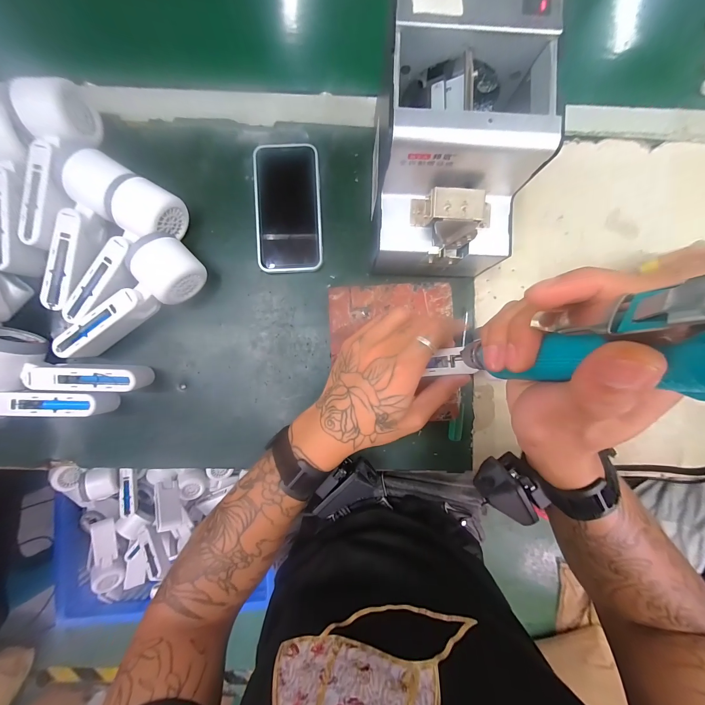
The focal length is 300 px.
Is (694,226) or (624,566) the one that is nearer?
(624,566)

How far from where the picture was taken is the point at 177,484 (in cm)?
62.3

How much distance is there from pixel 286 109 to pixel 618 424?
43.3 cm

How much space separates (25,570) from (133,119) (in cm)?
92.7

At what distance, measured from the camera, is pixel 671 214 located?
36.1 cm

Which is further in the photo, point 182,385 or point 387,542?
point 387,542

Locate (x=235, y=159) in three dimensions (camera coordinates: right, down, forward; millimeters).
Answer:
(-135, -222, 344)

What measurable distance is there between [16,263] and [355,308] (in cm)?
34.6

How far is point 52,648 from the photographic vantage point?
93.8cm

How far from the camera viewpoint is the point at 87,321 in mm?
303

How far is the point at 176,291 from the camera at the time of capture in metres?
0.31

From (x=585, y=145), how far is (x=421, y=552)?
523 mm

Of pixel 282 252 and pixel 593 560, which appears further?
pixel 282 252

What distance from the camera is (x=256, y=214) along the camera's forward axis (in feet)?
1.12

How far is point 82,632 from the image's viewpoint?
0.99 metres

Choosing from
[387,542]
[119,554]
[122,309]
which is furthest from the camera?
[119,554]

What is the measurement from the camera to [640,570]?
0.23m

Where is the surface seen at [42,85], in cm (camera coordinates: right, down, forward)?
(-29.3, -25.2, 28.2)

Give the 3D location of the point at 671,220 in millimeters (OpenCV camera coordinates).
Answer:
(386, -159, 361)

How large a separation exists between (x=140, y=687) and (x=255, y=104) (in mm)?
550

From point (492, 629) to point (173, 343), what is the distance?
42.4cm

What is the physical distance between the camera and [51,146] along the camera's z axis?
295 millimetres

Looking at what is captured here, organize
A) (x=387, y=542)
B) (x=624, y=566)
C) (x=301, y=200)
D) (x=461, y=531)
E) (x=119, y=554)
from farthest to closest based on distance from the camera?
1. (x=119, y=554)
2. (x=461, y=531)
3. (x=387, y=542)
4. (x=301, y=200)
5. (x=624, y=566)
